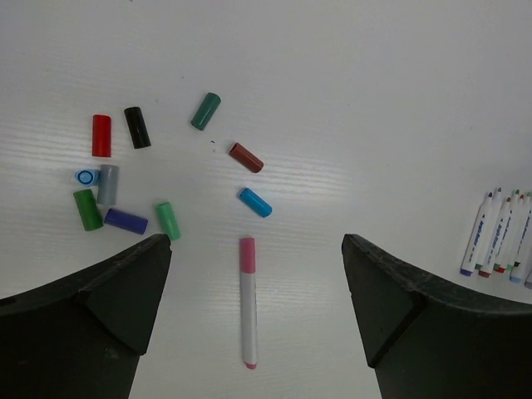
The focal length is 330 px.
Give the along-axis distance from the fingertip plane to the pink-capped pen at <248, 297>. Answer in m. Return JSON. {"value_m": 0.039}
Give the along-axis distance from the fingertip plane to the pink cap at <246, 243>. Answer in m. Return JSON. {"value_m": 0.074}
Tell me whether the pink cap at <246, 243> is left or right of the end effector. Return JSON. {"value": "left"}
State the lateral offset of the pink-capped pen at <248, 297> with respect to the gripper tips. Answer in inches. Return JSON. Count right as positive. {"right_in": -0.5}
